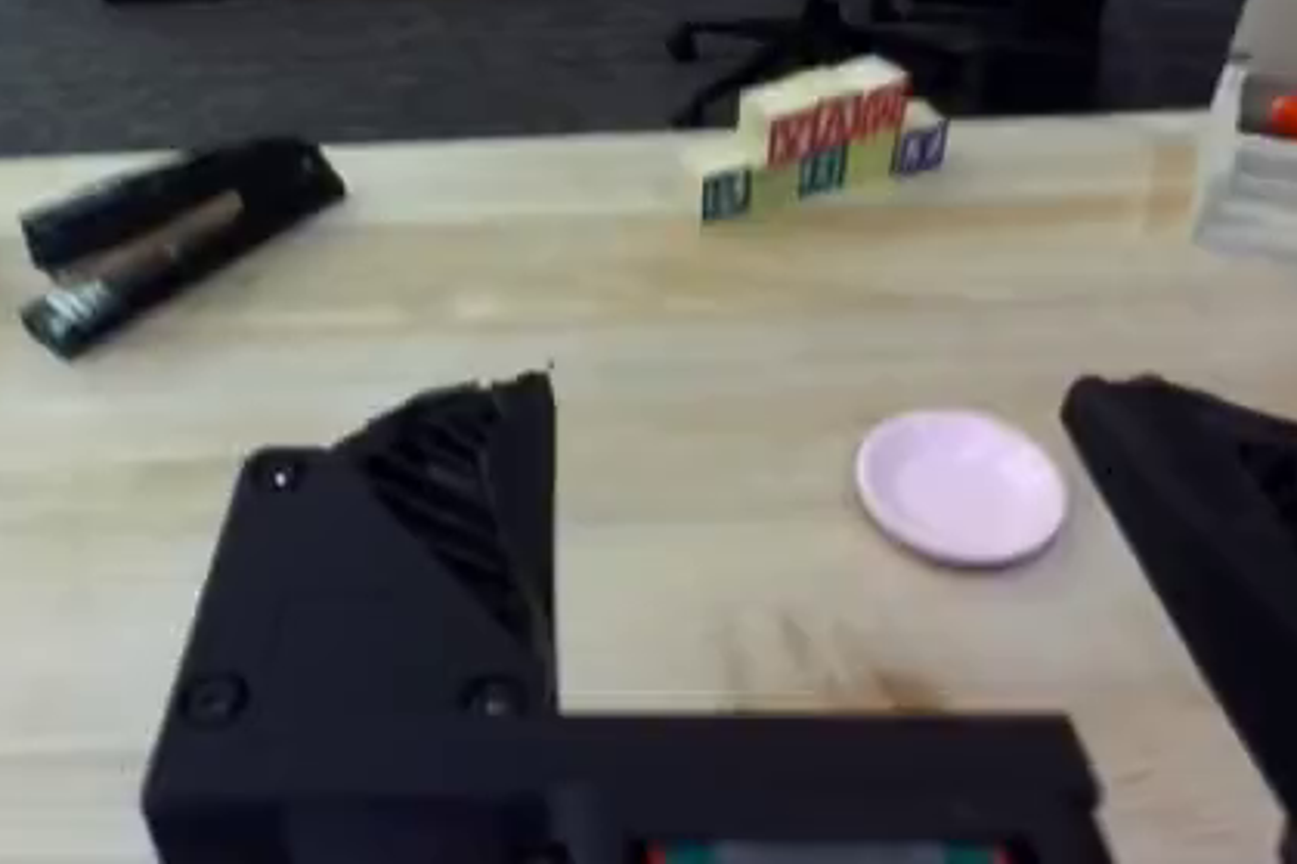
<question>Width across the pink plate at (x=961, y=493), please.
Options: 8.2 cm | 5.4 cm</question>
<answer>8.2 cm</answer>
